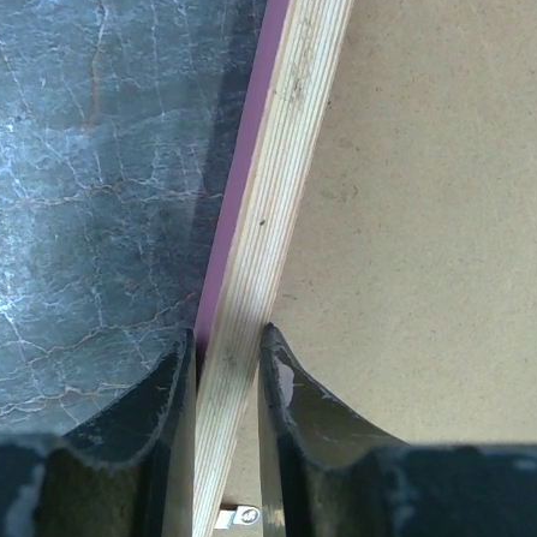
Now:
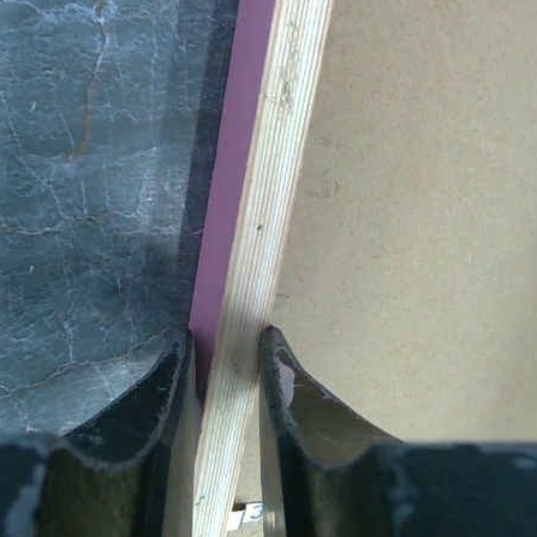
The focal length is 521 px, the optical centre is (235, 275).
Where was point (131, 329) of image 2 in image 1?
[157, 294]
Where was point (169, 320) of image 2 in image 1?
[194, 285]
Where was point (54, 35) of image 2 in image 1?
[56, 13]
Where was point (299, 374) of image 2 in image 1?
on the gripper
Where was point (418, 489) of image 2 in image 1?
on the gripper
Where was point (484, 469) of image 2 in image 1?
on the gripper
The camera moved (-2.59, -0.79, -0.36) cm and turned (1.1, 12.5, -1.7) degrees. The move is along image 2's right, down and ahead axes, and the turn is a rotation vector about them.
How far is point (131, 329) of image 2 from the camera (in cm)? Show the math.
Same point in image 1: (157, 294)
Lens distortion: small
Without the rotation = (157, 294) rotated by (-1.1, -12.5, 1.7) degrees = (34, 301)
Disparity in x = 34 − 131 = -97 px
Pixels from centre = 34 − 235 = -201 px
Depth = (focal length × move right − pixels from centre × move ahead) / disparity = (521 × (-2.59) − (-201) × (-0.36)) / (-97) = (-1349.39 − 72.36) / (-97) = -1421.75 / (-97) = 14.7 cm
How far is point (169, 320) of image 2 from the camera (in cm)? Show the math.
Same point in image 1: (194, 285)
Lens distortion: small
Without the rotation = (194, 285) rotated by (-1.1, -12.5, 1.7) degrees = (75, 293)
Disparity in x = 75 − 169 = -94 px
Pixels from centre = 75 − 235 = -160 px
Depth = (focal length × move right − pixels from centre × move ahead) / disparity = (521 × (-2.59) − (-160) × (-0.36)) / (-94) = (-1349.39 − 57.6) / (-94) = -1406.99 / (-94) = 15.0 cm
